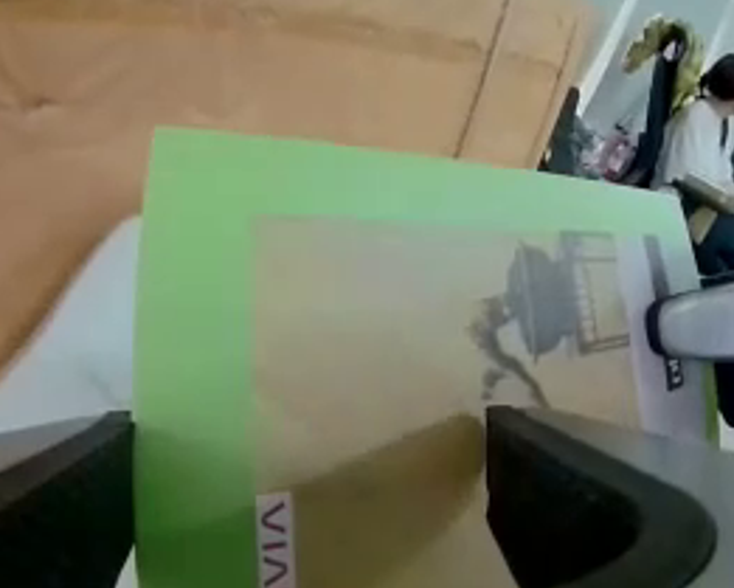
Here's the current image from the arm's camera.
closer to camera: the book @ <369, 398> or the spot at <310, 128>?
the book @ <369, 398>
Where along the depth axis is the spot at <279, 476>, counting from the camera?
10.8 cm
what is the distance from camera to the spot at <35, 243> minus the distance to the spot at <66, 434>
33.6 cm
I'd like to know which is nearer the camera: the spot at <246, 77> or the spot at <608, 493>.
the spot at <608, 493>
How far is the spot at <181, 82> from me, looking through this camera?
41.9 cm
